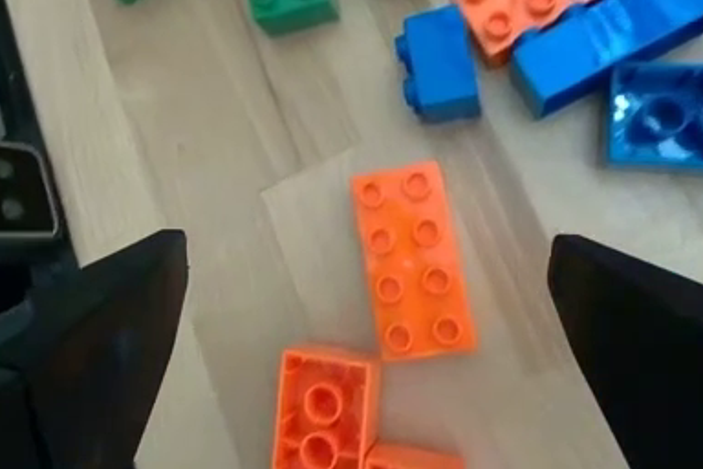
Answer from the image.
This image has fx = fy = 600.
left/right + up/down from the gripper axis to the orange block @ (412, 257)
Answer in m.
Right by 0.020 m, then down by 0.048 m
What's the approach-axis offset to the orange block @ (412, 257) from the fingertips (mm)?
Around 79 mm
